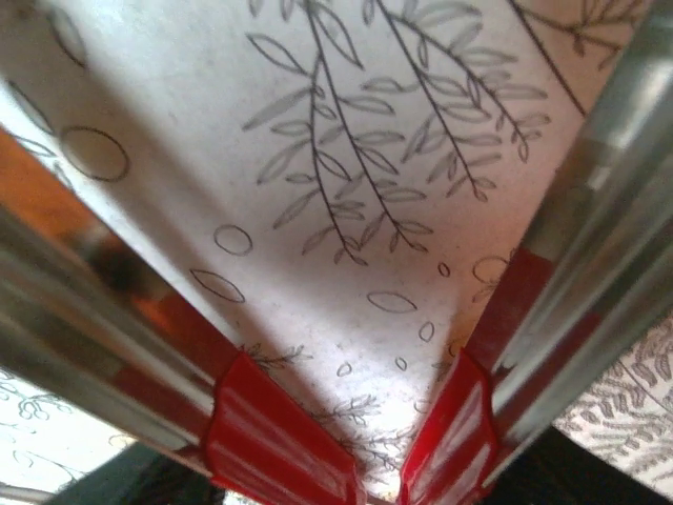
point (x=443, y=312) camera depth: 8.0 cm.
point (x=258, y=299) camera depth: 7.5 cm.
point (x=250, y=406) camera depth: 8.2 cm.
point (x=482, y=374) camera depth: 8.0 cm.
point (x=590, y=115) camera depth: 5.4 cm.
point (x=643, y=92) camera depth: 4.9 cm.
